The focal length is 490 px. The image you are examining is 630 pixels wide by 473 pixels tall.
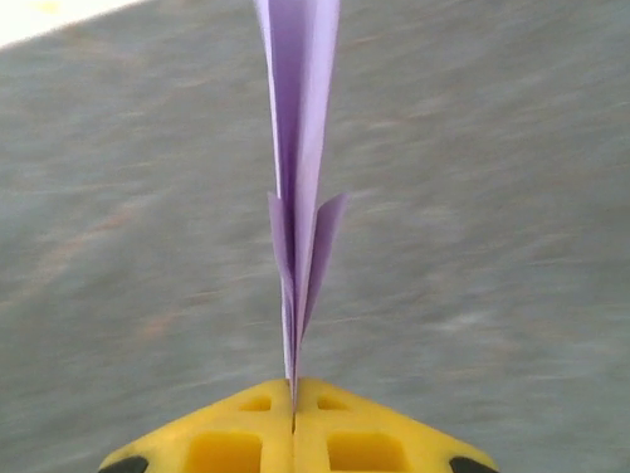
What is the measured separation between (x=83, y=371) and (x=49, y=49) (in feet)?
1.13

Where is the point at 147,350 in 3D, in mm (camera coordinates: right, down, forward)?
(-114, 77, 332)

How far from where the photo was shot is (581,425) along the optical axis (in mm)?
259

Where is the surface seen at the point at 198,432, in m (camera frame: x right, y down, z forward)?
(-0.017, 0.028, 0.072)

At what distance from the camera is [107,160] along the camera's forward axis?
0.41 m

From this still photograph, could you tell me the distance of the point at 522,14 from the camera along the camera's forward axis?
1.202 feet

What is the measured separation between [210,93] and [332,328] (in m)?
0.23

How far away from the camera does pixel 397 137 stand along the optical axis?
350mm

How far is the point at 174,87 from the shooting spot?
0.42 m

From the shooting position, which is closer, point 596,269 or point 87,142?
point 596,269

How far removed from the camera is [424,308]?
300 mm

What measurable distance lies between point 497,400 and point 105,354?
25.4 cm

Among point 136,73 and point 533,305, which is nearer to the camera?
point 533,305

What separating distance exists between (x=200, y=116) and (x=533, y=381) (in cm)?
30.7

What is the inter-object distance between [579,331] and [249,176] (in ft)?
0.77

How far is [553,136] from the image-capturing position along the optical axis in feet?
1.06

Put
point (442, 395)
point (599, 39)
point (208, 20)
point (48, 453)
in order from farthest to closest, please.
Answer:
point (208, 20) > point (599, 39) > point (48, 453) > point (442, 395)

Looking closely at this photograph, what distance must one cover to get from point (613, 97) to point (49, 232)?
428 mm

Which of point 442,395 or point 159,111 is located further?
point 159,111

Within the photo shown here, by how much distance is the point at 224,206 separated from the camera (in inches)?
14.26

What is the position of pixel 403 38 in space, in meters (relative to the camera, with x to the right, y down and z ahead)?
(0.069, -0.156, 0.384)

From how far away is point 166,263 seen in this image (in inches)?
13.98

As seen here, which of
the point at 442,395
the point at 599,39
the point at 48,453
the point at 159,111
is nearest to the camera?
the point at 442,395
